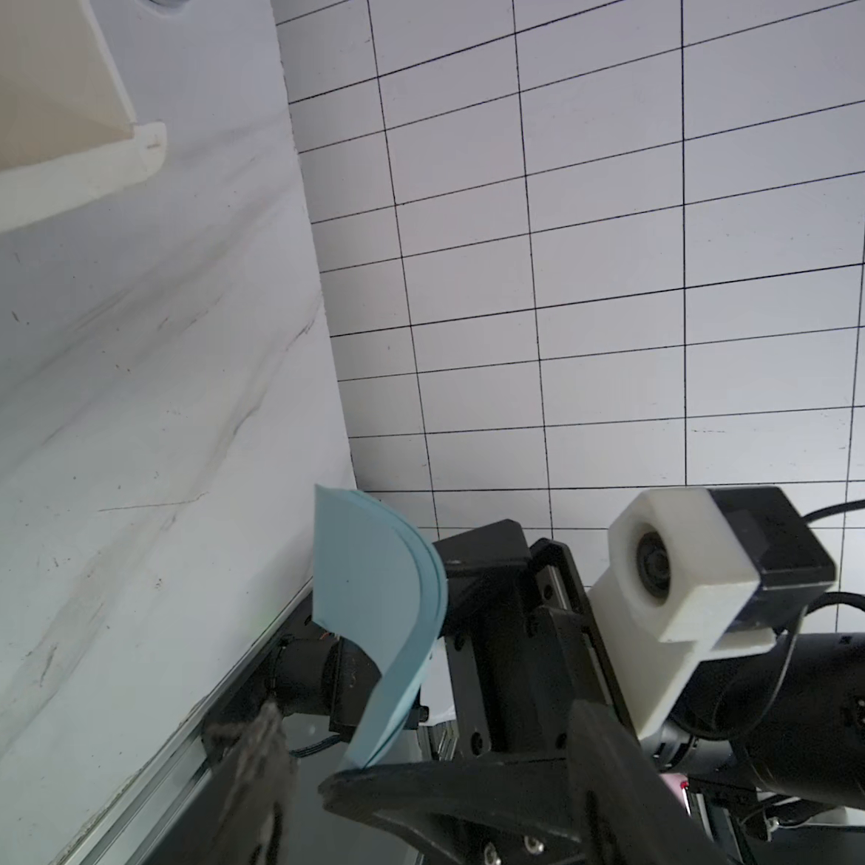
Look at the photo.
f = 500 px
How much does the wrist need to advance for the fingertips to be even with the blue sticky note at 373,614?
2.4 inches
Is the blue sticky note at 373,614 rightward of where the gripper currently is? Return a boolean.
false
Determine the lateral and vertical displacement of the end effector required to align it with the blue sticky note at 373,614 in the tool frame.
left by 0.6 inches, then down by 1.3 inches
